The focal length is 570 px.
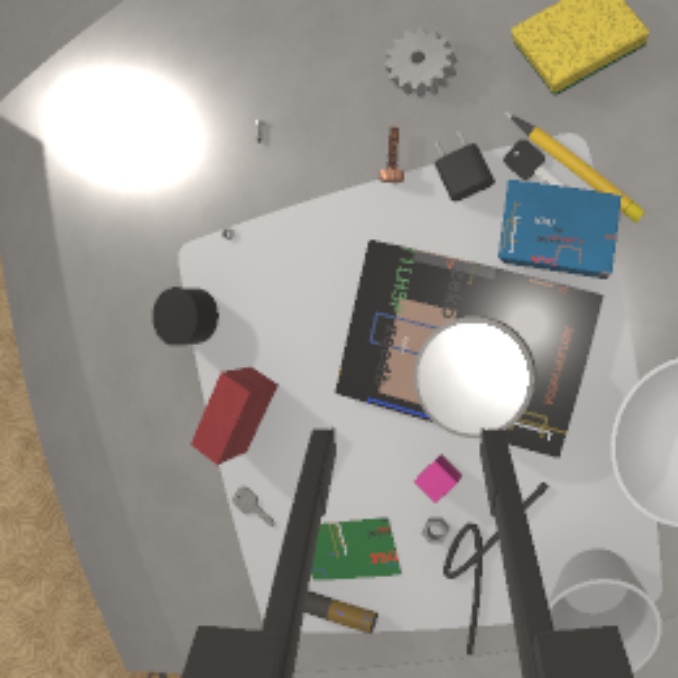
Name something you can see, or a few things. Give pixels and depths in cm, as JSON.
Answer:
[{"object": "nut", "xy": [436, 522], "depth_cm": 43.4}, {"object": "can", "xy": [473, 376], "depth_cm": 38.3}, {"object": "block", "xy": [439, 478], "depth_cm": 41.7}, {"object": "plug", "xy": [462, 170], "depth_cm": 40.2}, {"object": "book", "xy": [465, 288], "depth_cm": 41.7}, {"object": "box", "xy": [559, 228], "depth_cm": 35.1}]

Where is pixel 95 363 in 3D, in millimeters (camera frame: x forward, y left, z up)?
(576, 261, -23)

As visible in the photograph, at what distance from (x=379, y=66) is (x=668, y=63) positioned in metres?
0.24

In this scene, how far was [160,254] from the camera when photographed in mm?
536

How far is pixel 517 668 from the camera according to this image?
49.49 inches

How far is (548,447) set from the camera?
0.40 metres

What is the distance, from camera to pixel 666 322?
0.37 metres

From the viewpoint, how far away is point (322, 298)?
473mm

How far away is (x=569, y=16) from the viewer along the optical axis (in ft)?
1.19

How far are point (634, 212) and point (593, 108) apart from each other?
90mm

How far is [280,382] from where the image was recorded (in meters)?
0.49

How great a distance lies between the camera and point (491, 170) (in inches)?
16.38

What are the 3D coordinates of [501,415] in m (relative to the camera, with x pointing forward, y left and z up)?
(0.377, -0.111, -0.052)
